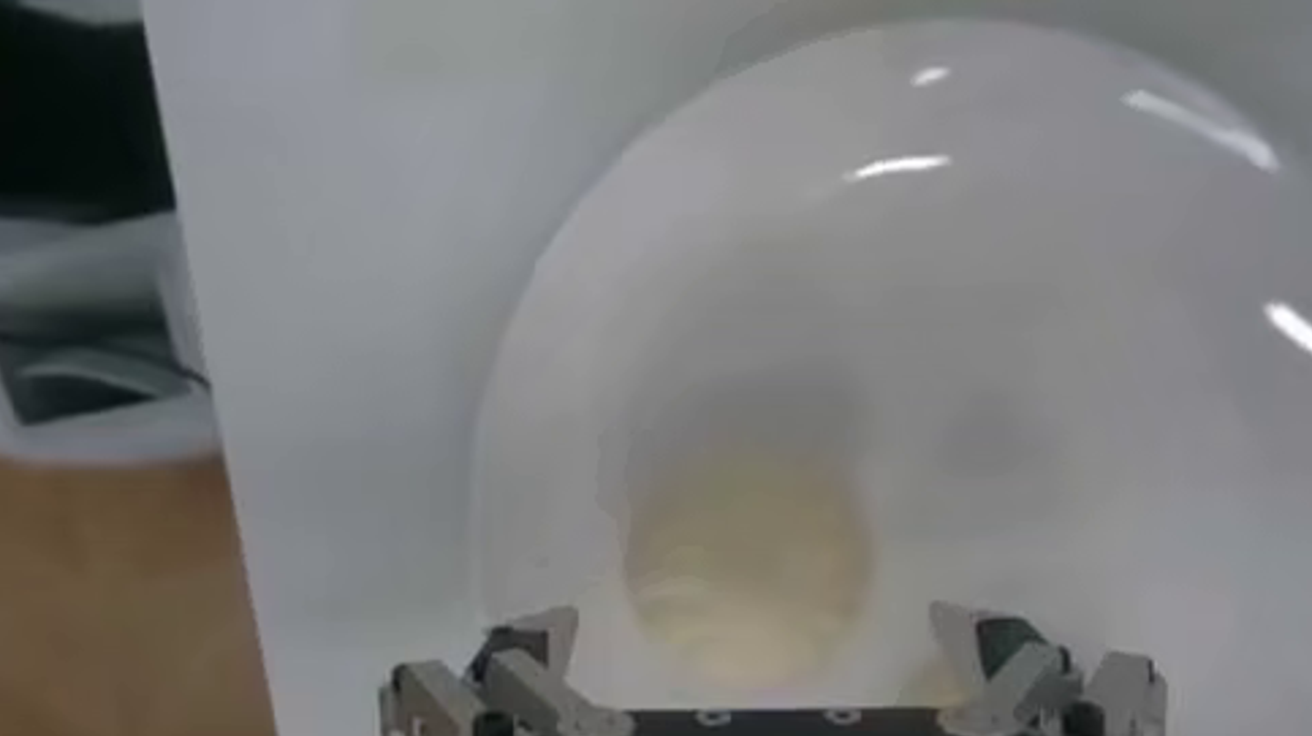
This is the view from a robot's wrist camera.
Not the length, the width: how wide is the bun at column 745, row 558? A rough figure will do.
8 cm
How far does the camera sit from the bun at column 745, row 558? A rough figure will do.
31 cm
